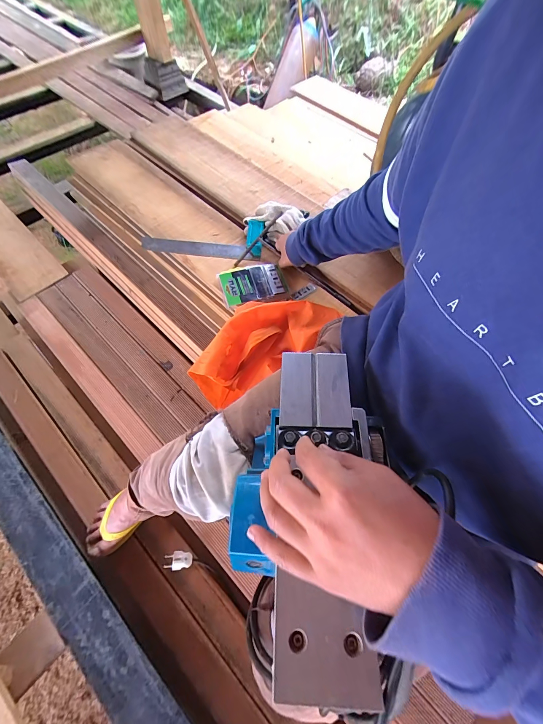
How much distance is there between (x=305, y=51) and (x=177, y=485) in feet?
9.220

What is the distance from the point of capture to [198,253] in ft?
2.409

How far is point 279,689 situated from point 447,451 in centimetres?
22.8

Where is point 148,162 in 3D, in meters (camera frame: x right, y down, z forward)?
(-0.397, -0.645, 0.929)

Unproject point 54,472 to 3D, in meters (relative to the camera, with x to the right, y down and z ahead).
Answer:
(-0.578, 0.294, 0.767)

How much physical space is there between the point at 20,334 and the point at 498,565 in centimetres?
133.9

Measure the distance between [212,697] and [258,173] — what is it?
4.304 feet

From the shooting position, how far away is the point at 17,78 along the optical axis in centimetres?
173.0

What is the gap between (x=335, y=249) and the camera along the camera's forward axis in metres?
0.555

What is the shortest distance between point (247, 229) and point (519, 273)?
2.226 ft

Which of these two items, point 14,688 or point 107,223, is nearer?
point 14,688

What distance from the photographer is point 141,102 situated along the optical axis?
1.917m

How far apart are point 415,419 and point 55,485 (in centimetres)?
88.5

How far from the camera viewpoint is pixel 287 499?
206mm

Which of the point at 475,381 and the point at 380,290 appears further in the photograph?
the point at 380,290

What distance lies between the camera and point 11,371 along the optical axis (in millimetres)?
914

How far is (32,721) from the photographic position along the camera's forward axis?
1.142 metres

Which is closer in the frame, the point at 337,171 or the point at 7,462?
the point at 7,462

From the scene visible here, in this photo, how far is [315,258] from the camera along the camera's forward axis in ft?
1.920

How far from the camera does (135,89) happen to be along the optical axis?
2026 millimetres

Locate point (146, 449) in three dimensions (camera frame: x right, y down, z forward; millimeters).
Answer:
(-341, 240, 785)

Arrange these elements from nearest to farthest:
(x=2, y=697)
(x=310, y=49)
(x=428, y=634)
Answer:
(x=428, y=634) < (x=2, y=697) < (x=310, y=49)

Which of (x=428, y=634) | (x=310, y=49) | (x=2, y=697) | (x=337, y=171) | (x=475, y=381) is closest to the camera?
(x=428, y=634)
